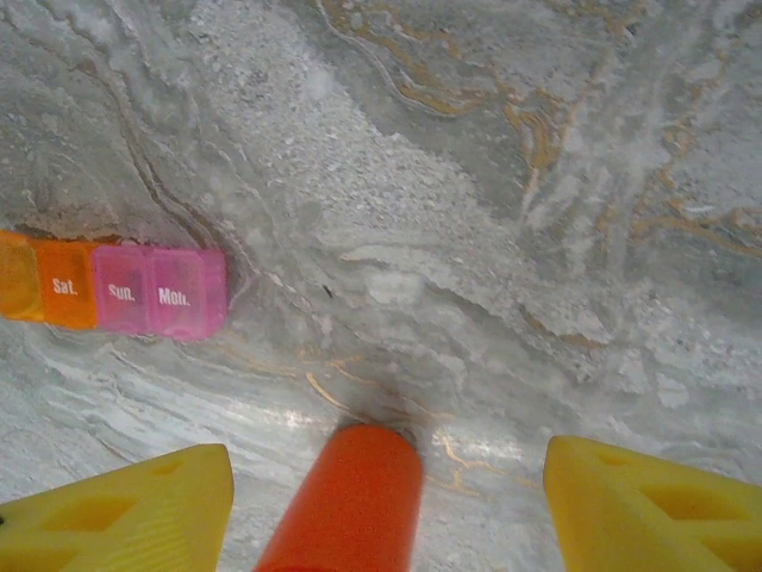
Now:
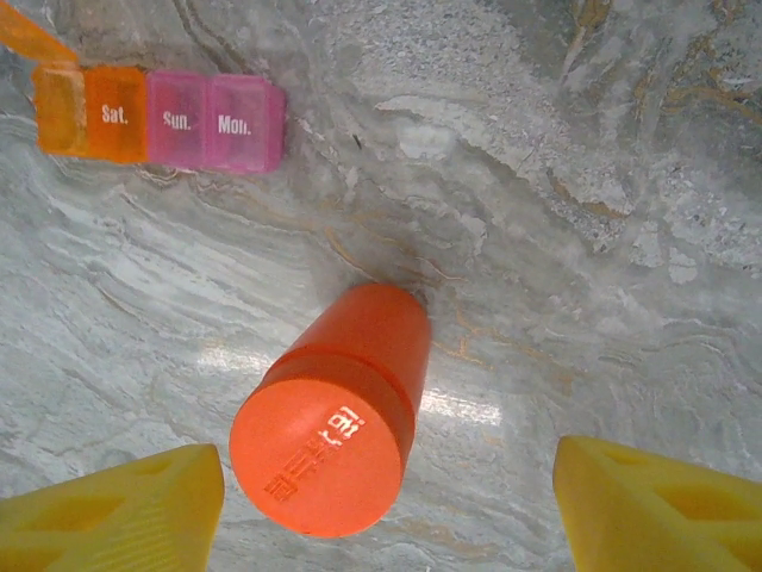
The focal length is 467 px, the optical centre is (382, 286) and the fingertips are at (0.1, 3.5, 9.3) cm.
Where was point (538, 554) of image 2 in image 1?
out of view
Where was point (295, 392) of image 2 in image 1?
out of view
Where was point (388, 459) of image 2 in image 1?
out of view
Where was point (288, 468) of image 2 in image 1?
out of view
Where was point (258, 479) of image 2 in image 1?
out of view
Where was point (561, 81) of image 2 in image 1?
[522, 221]
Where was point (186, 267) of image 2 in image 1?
[179, 416]
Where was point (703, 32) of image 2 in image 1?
[657, 165]
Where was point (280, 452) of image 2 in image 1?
out of view
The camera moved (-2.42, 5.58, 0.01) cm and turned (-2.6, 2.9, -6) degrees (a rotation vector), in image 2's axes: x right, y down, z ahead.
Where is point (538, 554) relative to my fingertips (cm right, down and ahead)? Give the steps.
Same point in image 1: out of view, so can't triangulate
Estimated depth ≈ 24.6 cm
Right of the camera ≈ 8.3 cm
Down from the camera ≈ 14.3 cm
Offset = (right, down, depth) − fingertips = (8.3, 14.3, 24.6) − (0.1, 3.5, 9.3) = (8.2, 10.8, 15.3) cm
Is that point where the fingertips would close? no
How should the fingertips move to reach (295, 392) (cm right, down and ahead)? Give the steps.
Same point in image 1: out of view, so can't triangulate
Estimated depth ≈ 12.4 cm
Right of the camera = (x − centre x) × depth / focal length = (295 − 382) × 12.4 / 467 = -2.3 cm
Down from the camera = (y − centre y) × depth / focal length = (392 − 286) × 12.4 / 467 = 2.8 cm
Offset = (right, down, depth) − fingertips = (-2.3, 2.8, 12.4) − (0.1, 3.5, 9.3) = (-2.4, -0.7, 3.1) cm
Is that point where the fingertips would close? no
